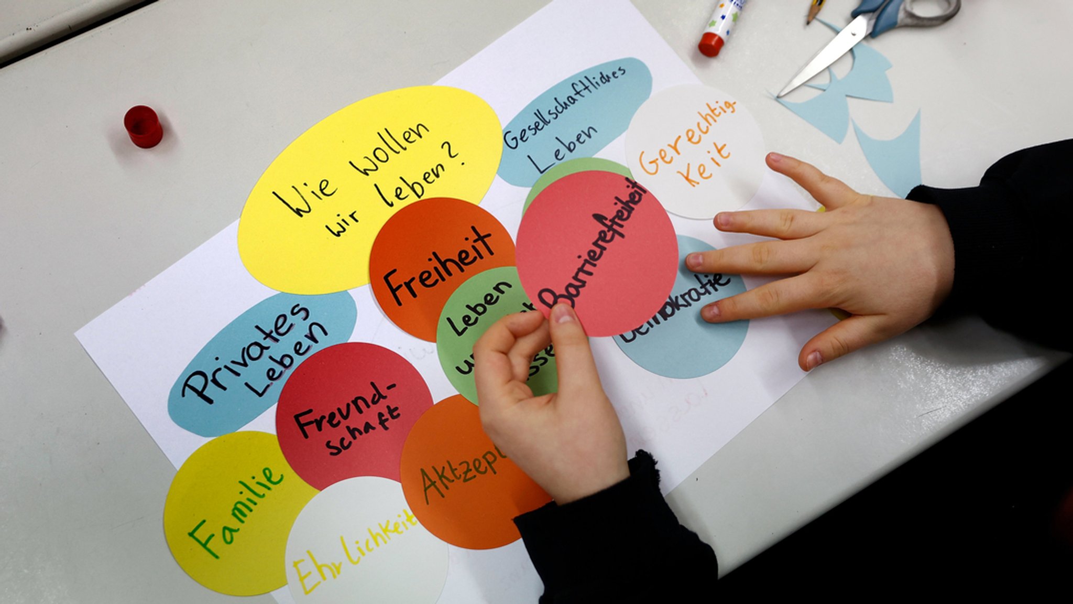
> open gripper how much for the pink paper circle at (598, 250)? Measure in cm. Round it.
About 10 cm
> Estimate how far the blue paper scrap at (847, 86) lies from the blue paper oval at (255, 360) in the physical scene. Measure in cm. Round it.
About 42 cm
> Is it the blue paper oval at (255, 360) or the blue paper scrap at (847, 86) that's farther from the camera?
The blue paper scrap
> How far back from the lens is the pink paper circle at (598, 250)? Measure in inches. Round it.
About 17 in
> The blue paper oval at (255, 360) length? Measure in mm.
About 127 mm
